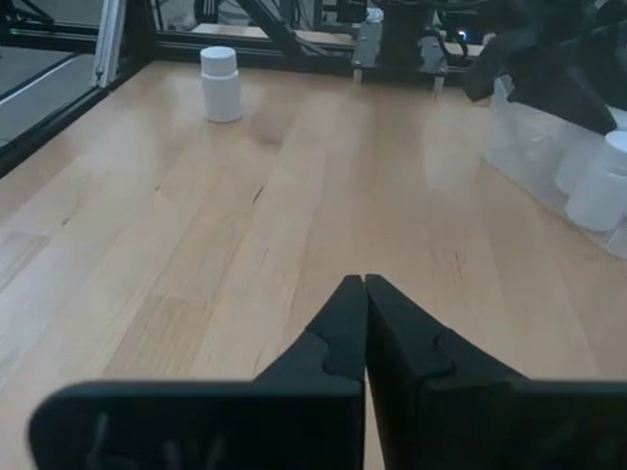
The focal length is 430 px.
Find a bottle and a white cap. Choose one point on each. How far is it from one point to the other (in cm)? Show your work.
Bottle: at (602, 196), depth ≈ 32.6 cm
White cap: at (220, 65), depth ≈ 42.7 cm
Offset in the image plane ≈ 34.9 cm
Depth offset = 42.7 - 32.6 = 10.1 cm
Total distance = √(offset in the image plane² + depth offset²) = √(34.9² + 10.1²) = 36.3 cm
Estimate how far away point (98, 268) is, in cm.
29.5
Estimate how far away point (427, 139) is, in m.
0.452
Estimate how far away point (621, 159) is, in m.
0.309
